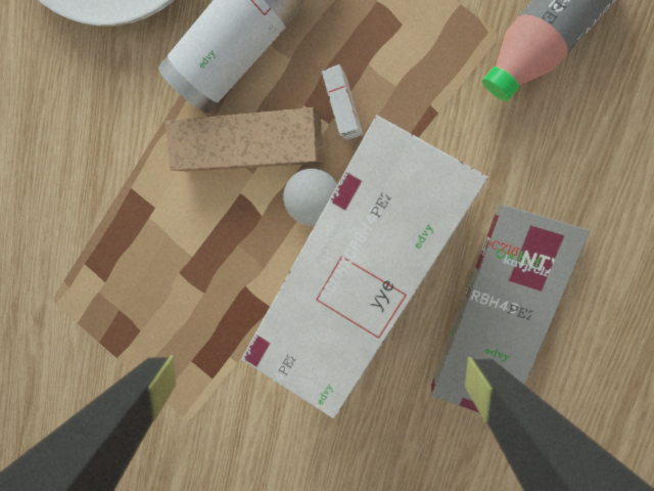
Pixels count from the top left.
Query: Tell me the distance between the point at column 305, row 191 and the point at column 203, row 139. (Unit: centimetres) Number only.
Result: 12.4
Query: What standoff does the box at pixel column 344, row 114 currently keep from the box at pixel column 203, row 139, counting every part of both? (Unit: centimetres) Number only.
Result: 1.9
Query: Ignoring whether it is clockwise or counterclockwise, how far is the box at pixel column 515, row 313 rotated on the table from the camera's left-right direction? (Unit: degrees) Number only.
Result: 73
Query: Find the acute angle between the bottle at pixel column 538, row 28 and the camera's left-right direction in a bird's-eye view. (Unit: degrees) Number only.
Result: 50
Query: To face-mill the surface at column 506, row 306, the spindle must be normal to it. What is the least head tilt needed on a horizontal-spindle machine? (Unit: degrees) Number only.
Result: 90
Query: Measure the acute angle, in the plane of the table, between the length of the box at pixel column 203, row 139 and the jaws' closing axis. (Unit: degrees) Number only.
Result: 3
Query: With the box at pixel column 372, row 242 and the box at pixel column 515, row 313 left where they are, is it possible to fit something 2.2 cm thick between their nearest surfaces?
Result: Yes
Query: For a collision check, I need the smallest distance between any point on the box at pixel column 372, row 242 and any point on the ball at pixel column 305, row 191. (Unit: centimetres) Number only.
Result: 0.5
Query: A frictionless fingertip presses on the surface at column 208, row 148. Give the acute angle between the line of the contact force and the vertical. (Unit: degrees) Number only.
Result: 0
